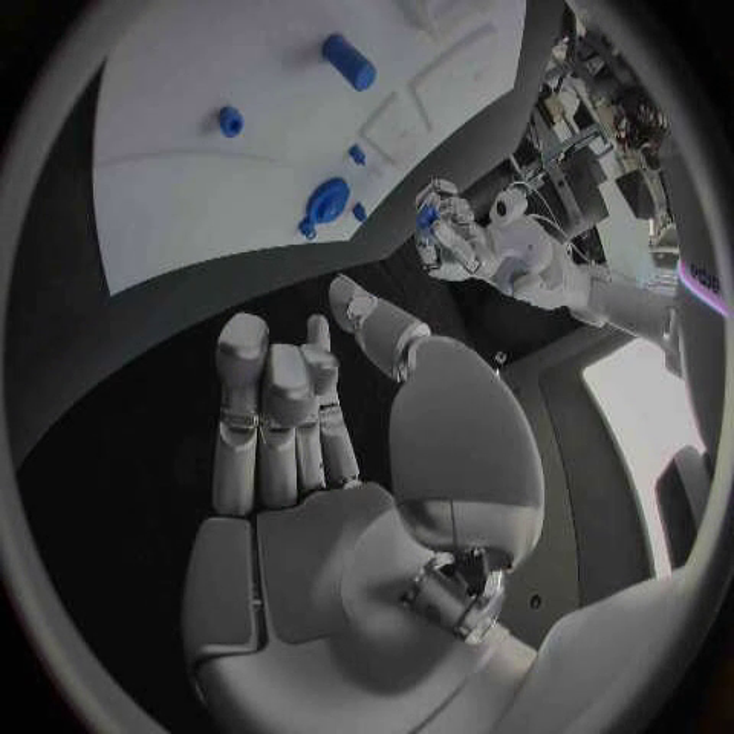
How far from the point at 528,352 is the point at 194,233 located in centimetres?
346.4

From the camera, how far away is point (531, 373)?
2.271 m

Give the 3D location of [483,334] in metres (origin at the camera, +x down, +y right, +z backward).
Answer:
(-0.372, 1.773, -2.641)

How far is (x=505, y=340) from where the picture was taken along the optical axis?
8.325ft

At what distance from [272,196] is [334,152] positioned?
0.073 meters

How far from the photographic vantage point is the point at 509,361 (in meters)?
2.619

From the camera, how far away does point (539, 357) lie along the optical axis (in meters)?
2.234

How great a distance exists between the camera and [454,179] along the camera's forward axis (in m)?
0.445

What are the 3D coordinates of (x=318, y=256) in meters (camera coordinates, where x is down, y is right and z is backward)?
(-0.181, -0.087, -0.392)

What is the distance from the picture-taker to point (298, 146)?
13.2cm

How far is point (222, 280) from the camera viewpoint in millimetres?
229

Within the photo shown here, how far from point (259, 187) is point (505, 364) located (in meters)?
3.431

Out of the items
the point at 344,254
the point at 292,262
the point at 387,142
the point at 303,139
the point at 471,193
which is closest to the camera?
the point at 303,139

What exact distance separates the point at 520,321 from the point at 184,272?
3.266 metres

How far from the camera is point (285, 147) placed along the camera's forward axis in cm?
12.2

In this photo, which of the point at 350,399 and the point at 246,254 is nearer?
the point at 246,254

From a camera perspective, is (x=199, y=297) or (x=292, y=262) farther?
(x=292, y=262)

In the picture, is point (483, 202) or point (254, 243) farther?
point (483, 202)

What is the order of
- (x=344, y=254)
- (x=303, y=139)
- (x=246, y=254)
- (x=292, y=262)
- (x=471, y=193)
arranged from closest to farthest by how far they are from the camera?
1. (x=303, y=139)
2. (x=246, y=254)
3. (x=292, y=262)
4. (x=344, y=254)
5. (x=471, y=193)

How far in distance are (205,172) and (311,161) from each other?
0.336 ft

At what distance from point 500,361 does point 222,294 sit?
10.712ft

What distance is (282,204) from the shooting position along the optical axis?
0.620 ft

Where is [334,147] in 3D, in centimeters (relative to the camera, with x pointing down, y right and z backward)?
(-17.7, -2.7, -16.1)
